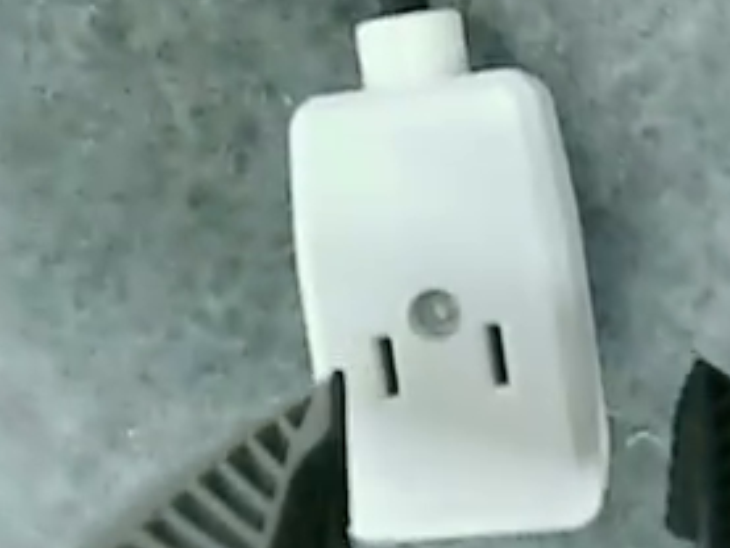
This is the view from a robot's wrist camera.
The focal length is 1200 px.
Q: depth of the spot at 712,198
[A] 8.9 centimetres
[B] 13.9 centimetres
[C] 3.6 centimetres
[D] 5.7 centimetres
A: B
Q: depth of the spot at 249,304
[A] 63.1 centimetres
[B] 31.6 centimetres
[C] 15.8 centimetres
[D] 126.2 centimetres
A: C
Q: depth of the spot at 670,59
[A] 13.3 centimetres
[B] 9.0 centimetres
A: A
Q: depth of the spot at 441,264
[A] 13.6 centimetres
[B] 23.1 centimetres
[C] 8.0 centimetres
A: A
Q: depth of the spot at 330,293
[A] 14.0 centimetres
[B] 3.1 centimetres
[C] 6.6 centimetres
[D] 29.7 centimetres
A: A
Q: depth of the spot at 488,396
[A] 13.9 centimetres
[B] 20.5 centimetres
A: A
